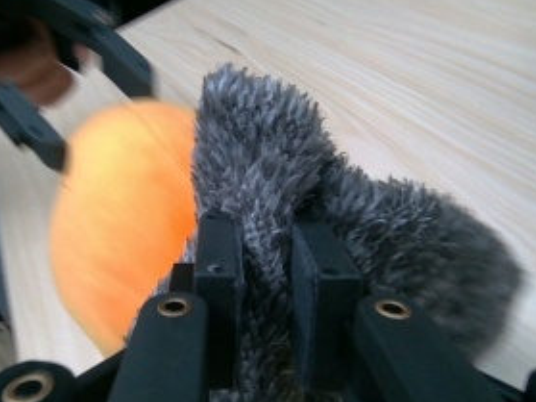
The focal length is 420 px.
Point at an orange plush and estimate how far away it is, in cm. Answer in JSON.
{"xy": [121, 229], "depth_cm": 13.1}
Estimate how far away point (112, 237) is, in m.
0.133
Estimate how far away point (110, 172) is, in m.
0.142
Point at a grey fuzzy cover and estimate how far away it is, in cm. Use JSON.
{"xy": [271, 172], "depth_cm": 9.4}
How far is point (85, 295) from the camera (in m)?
0.143
